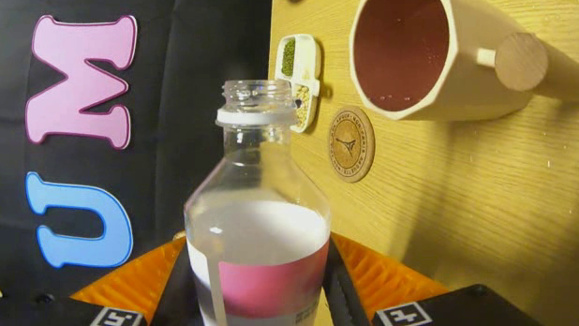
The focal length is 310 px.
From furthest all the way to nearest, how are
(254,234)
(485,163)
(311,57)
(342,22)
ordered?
(311,57) → (342,22) → (485,163) → (254,234)

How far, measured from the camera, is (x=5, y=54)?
469 mm

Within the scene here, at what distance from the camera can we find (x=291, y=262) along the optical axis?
11.1cm

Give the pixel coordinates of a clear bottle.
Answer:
(258,232)

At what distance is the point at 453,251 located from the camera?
8.59 inches

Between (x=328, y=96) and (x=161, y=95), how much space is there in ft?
1.370

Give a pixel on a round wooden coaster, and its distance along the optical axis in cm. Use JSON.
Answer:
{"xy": [349, 142], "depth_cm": 35.1}

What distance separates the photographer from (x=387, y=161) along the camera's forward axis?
0.300 metres

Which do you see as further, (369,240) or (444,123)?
(369,240)

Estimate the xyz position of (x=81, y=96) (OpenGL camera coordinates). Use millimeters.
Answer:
(-476, 157, -570)

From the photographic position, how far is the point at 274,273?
11.0cm

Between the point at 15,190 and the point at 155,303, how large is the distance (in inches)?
31.03

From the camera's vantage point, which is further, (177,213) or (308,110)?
(177,213)

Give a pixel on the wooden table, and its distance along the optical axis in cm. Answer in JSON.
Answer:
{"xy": [498, 214], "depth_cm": 18.3}

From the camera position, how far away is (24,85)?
1.675ft

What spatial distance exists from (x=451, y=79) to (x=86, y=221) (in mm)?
797

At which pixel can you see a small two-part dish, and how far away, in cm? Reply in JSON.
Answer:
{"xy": [298, 77], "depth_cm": 45.4}

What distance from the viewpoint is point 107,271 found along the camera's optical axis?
2.203 ft

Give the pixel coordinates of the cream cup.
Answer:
(442, 51)

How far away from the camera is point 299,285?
118mm

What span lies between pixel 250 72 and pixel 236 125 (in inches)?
24.67

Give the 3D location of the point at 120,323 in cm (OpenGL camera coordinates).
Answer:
(-4.9, -6.0, -7.2)
